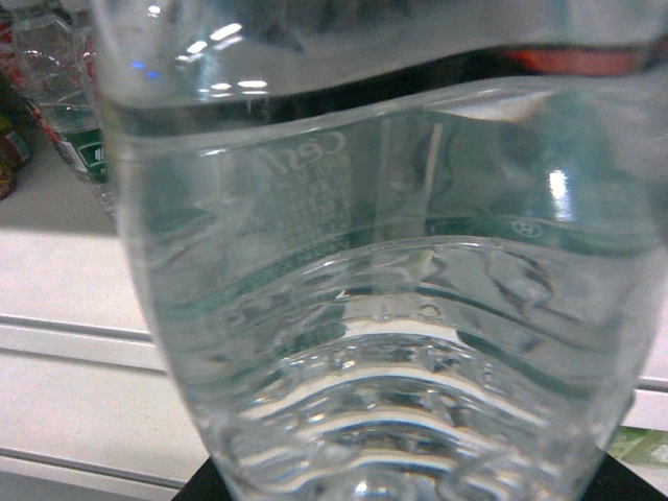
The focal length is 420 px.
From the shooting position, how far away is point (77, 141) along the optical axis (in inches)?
14.41

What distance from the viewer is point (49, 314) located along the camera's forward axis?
15.07 inches

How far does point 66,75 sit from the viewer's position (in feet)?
1.100

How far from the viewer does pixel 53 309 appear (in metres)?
0.386

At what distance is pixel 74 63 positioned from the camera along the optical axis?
33.2 centimetres

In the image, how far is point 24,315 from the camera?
0.384 meters

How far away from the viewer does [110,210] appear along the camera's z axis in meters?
0.422

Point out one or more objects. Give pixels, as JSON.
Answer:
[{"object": "water", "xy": [366, 312]}]
